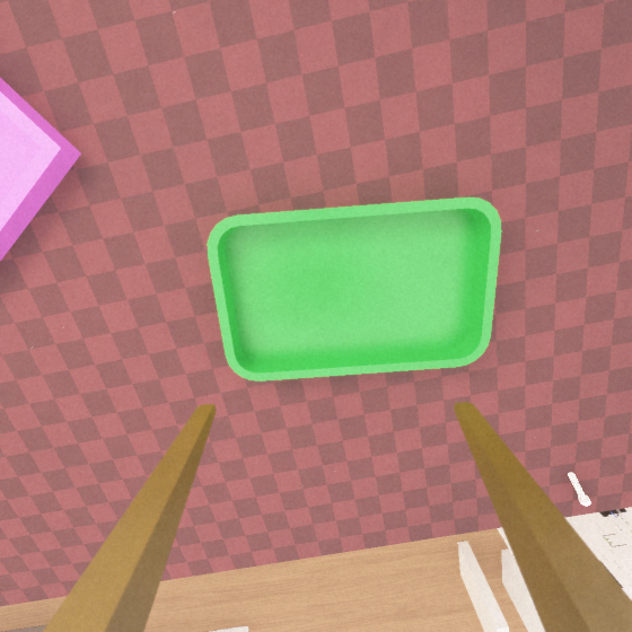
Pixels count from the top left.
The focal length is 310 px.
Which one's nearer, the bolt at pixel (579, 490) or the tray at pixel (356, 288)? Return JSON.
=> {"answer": "tray"}
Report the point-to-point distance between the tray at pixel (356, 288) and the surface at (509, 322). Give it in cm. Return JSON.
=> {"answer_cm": 11.4}
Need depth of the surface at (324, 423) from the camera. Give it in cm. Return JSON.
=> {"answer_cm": 24.4}
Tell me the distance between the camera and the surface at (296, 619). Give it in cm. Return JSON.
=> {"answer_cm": 168.5}
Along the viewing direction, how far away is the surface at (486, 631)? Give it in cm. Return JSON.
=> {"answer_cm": 133.0}
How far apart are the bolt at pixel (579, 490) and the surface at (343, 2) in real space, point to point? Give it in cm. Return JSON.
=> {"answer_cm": 38.7}
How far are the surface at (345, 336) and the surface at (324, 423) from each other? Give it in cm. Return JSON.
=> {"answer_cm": 7.6}
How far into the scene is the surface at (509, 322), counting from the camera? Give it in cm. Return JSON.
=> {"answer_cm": 22.0}
